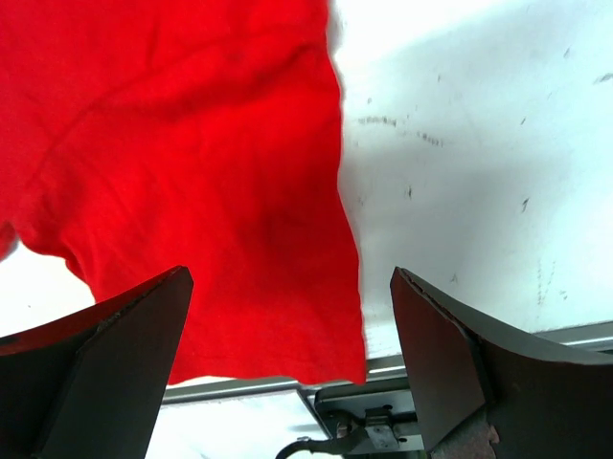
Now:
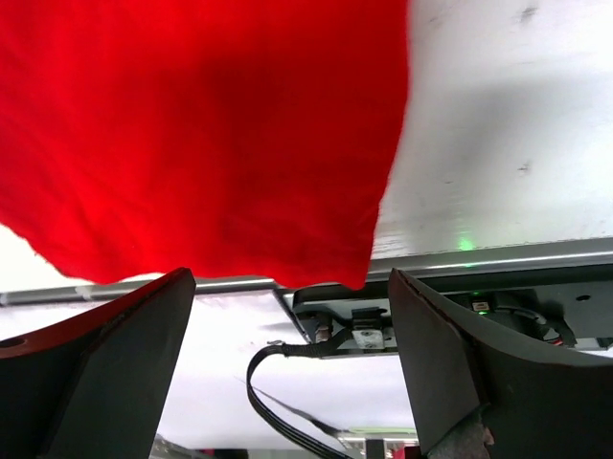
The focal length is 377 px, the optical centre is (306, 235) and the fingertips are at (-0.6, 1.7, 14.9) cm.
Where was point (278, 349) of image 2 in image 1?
[304, 445]
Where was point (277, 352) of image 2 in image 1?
[304, 448]
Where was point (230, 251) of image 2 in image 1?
[260, 354]
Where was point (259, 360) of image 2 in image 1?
[288, 454]
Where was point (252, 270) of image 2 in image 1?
[277, 370]
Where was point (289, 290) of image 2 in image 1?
[310, 390]
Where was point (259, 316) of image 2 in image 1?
[288, 416]
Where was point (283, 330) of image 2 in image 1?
[310, 431]
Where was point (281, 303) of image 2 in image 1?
[305, 404]
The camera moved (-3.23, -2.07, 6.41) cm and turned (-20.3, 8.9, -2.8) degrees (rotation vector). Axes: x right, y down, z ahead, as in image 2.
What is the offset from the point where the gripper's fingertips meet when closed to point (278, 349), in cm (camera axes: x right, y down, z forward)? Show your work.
Match in image 1: (304, 445)
Lens distortion: small
With the camera's turn undone = (304, 445) rotated by (20.3, -8.9, 2.8) degrees = (242, 293)
Disparity in y = 293 - 349 = -56 px
Pixels from centre = 293 - 235 = 58 px
Depth = (focal length * move down - pixels from centre * move ahead) / disparity = (377 * (-2.07) - 58 * 6.41) / (-56) = (-780.39 - 371.78) / (-56) = -1152.17 / (-56) = 20.6 cm
Right of the camera = (x - centre x) * depth / focal length = (278 - 306) * 20.6 / 377 = -1.5 cm
Down from the camera = (y - centre y) * depth / focal length = (349 - 235) * 20.6 / 377 = 6.2 cm
Offset = (right, down, depth) - fingertips = (-1.5, 6.2, 20.6) - (-0.6, 1.7, 14.9) = (-0.9, 4.5, 5.7) cm
Would closing now pinch that exact spot? no
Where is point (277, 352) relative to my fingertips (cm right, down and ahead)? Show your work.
Match in image 1: (304, 448)
Lens distortion: small
With the camera's turn undone = (304, 448) rotated by (20.3, -8.9, 2.8) degrees = (242, 296)
Disparity in y = 296 - 352 = -56 px
Pixels from centre = 296 - 235 = 61 px
Depth = (focal length * move down - pixels from centre * move ahead) / disparity = (377 * (-2.07) - 61 * 6.41) / (-56) = (-780.39 - 391.01) / (-56) = -1171.4 / (-56) = 20.9 cm
Right of the camera = (x - centre x) * depth / focal length = (277 - 306) * 20.9 / 377 = -1.6 cm
Down from the camera = (y - centre y) * depth / focal length = (352 - 235) * 20.9 / 377 = 6.5 cm
Offset = (right, down, depth) - fingertips = (-1.6, 6.5, 20.9) - (-0.6, 1.7, 14.9) = (-1.0, 4.8, 6.0) cm
Would closing now pinch that exact spot? no
